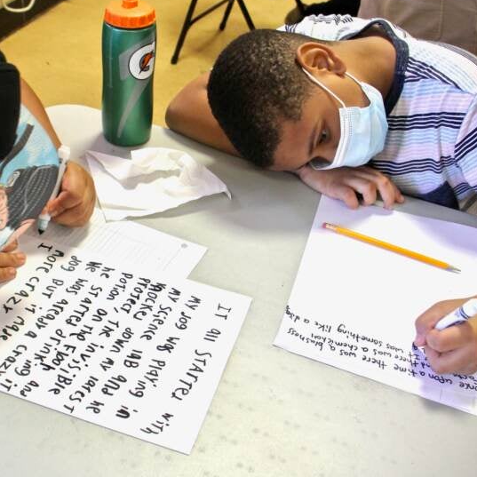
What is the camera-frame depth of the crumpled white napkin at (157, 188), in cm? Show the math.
Edge pixels: (97, 203), (226, 185)
Actual span across the line of sight ≈ 20.7 cm
Apparent span = √((226 − 97)² + (203 − 185)²) = 130 px
Focal length ≈ 610 px
Depth = focal length × actual span ÷ apparent span = 610 × 20.7 ÷ 130 = 97.1 cm
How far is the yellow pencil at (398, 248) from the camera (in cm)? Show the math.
Edge pixels: (323, 224), (459, 271)
Actual span across the line of sight ≈ 20.8 cm
Apparent span = √((459 − 323)² + (271 − 224)²) = 144 px
Depth = focal length × actual span ÷ apparent span = 610 × 20.8 ÷ 144 = 88.1 cm
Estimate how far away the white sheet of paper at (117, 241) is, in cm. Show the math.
Edge pixels: (31, 232), (184, 278)
Actual span across the line of sight ≈ 22.4 cm
Apparent span = √((184 − 31)² + (278 − 232)²) = 160 px
Depth = focal length × actual span ÷ apparent span = 610 × 22.4 ÷ 160 = 85.4 cm
